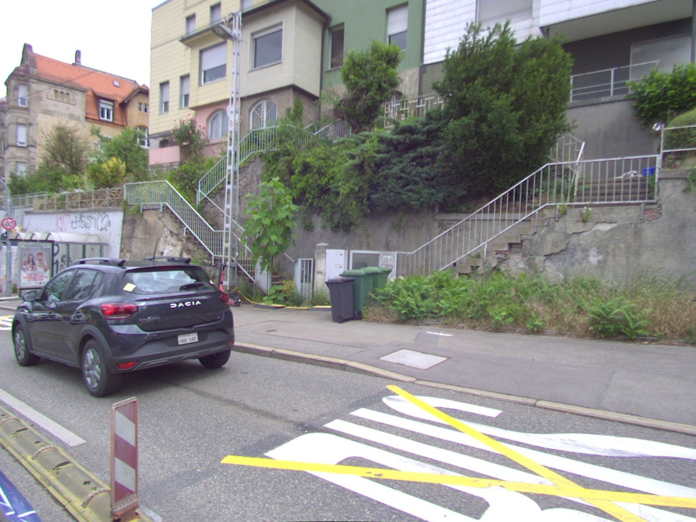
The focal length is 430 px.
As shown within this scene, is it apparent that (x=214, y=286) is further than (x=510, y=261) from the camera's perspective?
No

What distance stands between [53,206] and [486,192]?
885 inches

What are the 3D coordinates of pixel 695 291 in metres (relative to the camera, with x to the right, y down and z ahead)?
(5.18, 0.44, 6.63)

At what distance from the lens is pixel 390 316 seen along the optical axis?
9118mm

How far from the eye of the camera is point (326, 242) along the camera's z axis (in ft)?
46.2

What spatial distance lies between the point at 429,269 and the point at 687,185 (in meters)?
5.87

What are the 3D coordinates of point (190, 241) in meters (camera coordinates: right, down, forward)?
(-5.62, -0.68, 15.31)

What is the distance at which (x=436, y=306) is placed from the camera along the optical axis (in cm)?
873

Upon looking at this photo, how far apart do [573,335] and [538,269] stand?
1957 mm

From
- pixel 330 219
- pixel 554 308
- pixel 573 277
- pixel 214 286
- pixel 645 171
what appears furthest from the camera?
pixel 330 219

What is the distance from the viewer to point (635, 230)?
27.0 ft

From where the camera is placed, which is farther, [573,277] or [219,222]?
[219,222]

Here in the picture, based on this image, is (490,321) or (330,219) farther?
(330,219)

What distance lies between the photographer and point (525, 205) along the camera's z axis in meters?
11.2

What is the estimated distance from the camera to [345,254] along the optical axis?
38.3 feet

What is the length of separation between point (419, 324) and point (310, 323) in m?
2.32

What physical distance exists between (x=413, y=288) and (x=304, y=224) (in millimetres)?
6418

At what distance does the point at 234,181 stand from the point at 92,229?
7503 millimetres

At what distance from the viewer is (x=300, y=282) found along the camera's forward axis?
12.5 metres

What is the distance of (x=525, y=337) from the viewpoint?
23.9ft

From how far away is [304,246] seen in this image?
14.5 m

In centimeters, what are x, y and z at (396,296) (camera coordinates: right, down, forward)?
(100, 73, 915)

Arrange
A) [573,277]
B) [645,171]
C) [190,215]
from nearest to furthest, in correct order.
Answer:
[573,277] → [645,171] → [190,215]
